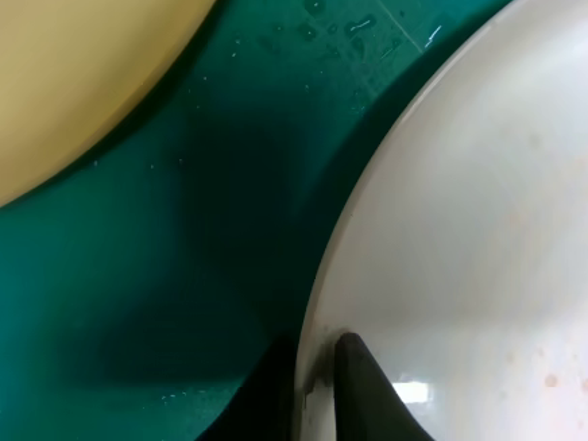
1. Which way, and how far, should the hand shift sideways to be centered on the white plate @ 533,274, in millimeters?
Just about 50 mm to the right.
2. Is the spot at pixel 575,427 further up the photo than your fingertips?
No.
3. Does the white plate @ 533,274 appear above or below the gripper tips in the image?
The white plate @ 533,274 appears above the gripper tips in the image.
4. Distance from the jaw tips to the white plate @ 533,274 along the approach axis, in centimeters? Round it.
The white plate @ 533,274: 1 cm.
